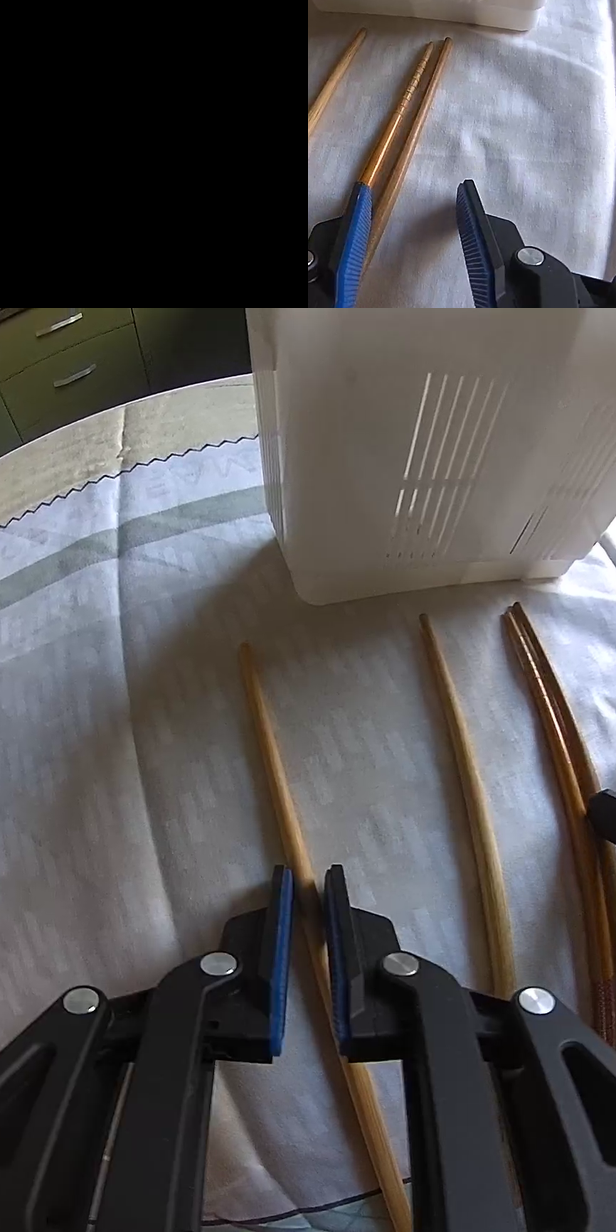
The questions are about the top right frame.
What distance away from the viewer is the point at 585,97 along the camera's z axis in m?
0.147

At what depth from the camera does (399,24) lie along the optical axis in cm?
16.8

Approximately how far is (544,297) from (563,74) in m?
0.110

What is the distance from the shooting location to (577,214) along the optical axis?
5.01 inches

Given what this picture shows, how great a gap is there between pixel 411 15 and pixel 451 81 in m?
0.047

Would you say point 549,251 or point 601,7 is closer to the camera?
point 549,251

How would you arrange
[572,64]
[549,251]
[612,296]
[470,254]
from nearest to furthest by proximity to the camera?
[612,296], [470,254], [549,251], [572,64]

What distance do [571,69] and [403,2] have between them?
8.9 cm

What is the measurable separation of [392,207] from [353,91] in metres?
0.061

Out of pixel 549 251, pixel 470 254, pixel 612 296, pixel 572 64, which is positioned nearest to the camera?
pixel 612 296

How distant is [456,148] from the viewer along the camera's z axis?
0.140 meters

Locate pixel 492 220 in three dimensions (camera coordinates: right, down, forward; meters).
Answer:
(0.010, 0.020, 0.103)

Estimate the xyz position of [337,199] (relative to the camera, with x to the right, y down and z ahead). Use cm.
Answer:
(-5.0, 2.0, 13.3)

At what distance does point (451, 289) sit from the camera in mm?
119

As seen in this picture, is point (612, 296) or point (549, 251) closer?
point (612, 296)

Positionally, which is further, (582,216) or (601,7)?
(601,7)

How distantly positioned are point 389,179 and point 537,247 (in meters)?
0.063

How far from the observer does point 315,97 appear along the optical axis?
0.153 m

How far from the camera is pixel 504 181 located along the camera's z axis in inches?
5.28

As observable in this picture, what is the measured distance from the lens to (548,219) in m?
0.127

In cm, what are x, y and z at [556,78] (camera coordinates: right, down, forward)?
(4.4, -3.3, 15.1)

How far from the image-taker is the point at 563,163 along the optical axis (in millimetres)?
135
